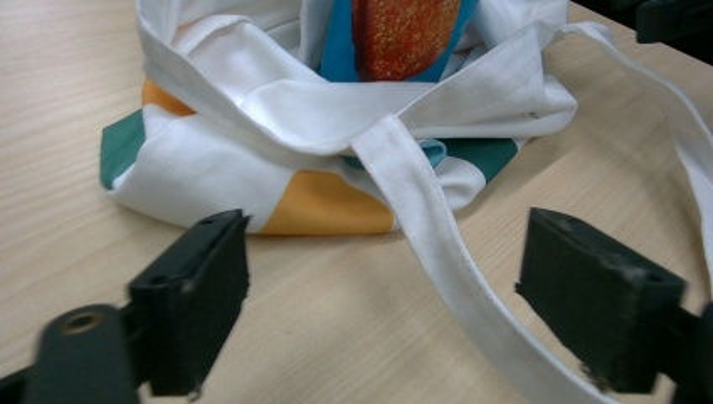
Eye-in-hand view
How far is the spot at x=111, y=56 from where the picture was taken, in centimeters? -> Roughly 26.3 centimeters from the viewpoint.
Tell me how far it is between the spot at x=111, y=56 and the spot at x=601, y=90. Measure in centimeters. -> Close to 42.1 centimeters.
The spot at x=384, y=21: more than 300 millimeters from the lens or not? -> No
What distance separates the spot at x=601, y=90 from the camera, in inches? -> Close to 13.7 inches.
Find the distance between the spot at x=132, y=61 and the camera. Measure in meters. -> It's about 0.262 meters away.
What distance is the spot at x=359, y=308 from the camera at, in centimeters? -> About 16.5 centimeters.
